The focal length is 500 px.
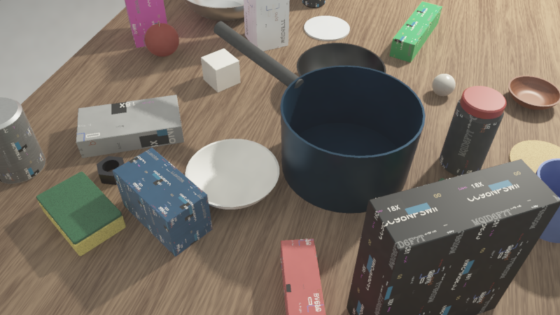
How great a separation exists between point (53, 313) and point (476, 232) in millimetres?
486

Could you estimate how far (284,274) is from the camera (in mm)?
592

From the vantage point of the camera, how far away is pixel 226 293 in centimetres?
61.5

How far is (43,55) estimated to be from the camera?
2.65 metres

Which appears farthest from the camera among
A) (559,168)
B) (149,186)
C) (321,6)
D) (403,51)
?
(321,6)

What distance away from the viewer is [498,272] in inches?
20.74

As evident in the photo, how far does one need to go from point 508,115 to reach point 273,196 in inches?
17.52

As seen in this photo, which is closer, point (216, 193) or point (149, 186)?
point (149, 186)

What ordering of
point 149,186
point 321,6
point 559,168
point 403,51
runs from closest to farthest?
point 149,186
point 559,168
point 403,51
point 321,6

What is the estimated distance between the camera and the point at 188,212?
0.62 meters

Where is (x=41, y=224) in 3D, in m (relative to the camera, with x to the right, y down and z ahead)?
(-0.329, 0.092, 0.688)

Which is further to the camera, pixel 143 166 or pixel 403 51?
pixel 403 51

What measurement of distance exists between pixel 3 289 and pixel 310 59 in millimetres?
607

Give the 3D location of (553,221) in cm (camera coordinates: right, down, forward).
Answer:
(35.7, 8.4, 64.9)

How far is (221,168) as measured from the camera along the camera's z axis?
0.76m

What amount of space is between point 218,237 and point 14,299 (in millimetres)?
257

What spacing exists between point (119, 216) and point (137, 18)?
0.46 m

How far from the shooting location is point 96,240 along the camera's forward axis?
65.5 cm

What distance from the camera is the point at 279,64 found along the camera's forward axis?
2.466 feet

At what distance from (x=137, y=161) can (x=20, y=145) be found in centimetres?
17.8

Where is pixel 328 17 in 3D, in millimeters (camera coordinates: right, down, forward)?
(105, -305, 1084)

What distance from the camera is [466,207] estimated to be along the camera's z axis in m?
0.45

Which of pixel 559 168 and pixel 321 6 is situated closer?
pixel 559 168
